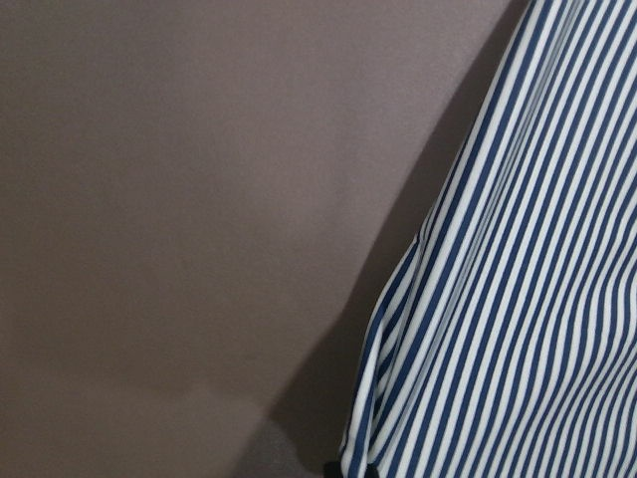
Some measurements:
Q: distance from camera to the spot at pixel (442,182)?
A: 194 mm
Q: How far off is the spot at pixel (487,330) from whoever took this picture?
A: 183 mm
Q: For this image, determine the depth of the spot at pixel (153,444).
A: 175 mm
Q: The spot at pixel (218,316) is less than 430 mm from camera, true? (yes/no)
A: yes
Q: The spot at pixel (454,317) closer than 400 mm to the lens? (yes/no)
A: yes
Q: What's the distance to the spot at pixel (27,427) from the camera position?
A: 167 mm
